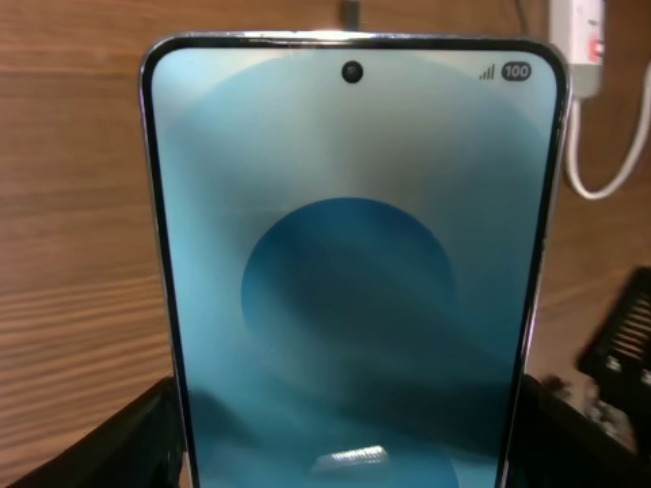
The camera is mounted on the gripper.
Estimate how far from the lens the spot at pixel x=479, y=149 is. About 73 millimeters.
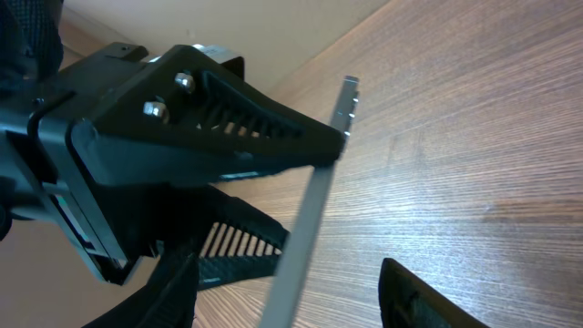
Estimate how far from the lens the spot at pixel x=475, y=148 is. About 253 millimeters.
